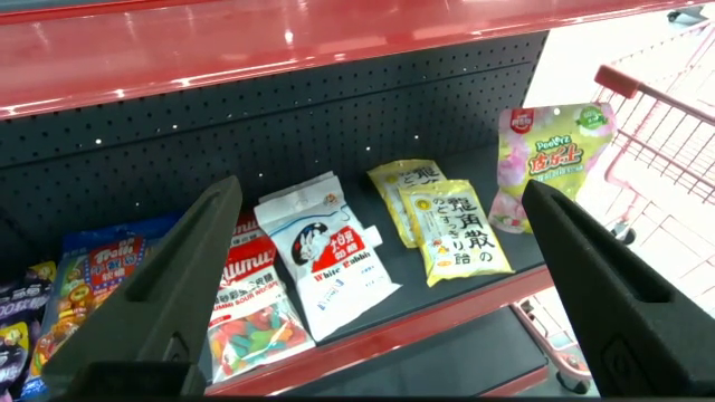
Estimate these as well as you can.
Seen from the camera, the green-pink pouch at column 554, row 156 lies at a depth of 0.529 m.
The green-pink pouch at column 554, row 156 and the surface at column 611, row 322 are 0.512 m apart.
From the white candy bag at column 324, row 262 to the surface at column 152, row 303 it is 0.439 m.
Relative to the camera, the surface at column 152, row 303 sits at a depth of 0.077 m.
